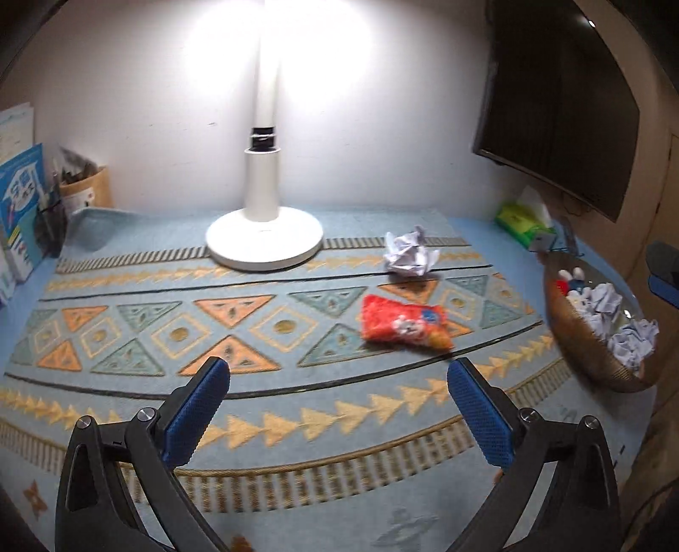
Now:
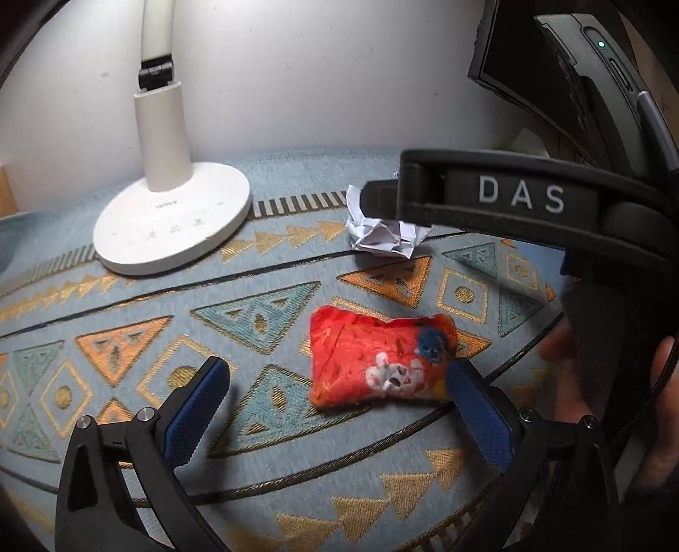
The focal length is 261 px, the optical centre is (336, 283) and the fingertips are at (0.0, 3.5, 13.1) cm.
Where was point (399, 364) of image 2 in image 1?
[410, 320]
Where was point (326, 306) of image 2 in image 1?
[371, 296]
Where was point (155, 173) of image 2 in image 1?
[255, 208]
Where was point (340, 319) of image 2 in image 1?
[379, 301]
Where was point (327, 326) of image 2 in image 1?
[372, 305]
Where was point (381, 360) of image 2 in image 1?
[401, 317]
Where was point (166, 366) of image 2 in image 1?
[272, 320]
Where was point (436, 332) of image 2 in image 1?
[433, 312]
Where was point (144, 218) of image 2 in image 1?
[250, 236]
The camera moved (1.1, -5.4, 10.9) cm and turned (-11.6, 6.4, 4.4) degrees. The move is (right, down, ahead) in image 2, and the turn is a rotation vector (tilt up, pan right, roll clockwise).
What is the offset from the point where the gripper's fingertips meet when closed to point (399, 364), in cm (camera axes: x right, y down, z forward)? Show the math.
Same point in image 1: (410, 320)
Lens distortion: small
Without the rotation = (410, 320) rotated by (11.6, -6.4, -4.4) degrees = (379, 262)
Parallax in y = 262 − 364 = -102 px
Pixels from centre = 262 − 283 = -21 px
Depth = (focal length × move down − pixels from centre × move ahead) ÷ parallax = (261 × (-5.4) − (-21) × 10.9) ÷ (-102) = (-1409.4 − (-228.9)) ÷ (-102) = -1180.5 ÷ (-102) = 11.6 cm
Right of the camera ≈ 3.0 cm
Down from the camera ≈ 3.8 cm
Offset = (right, down, depth) − fingertips = (3.0, 3.8, 11.6) − (0.0, 3.5, 13.1) = (3.0, 0.3, -1.5) cm
Between the fingers? maybe
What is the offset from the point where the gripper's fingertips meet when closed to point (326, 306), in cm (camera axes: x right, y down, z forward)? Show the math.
Same point in image 1: (371, 296)
Lens distortion: small
Without the rotation = (371, 296) rotated by (11.6, -6.4, -4.4) degrees = (341, 241)
Parallax in y = 241 − 306 = -65 px
Pixels from centre = 241 − 283 = -42 px
Depth = (focal length × move down − pixels from centre × move ahead) ÷ parallax = (261 × (-5.4) − (-42) × 10.9) ÷ (-65) = (-1409.4 − (-457.8)) ÷ (-65) = -951.6 ÷ (-65) = 14.6 cm
Right of the camera = (x − centre x) × depth ÷ focal length = (326 − 336) × 14.6 ÷ 261 = -0.6 cm
Down from the camera = (y − centre y) × depth ÷ focal length = (306 − 283) × 14.6 ÷ 261 = 1.3 cm
Offset = (right, down, depth) − fingertips = (-0.6, 1.3, 14.6) − (0.0, 3.5, 13.1) = (-0.6, -2.2, 1.5) cm
Between the fingers? no
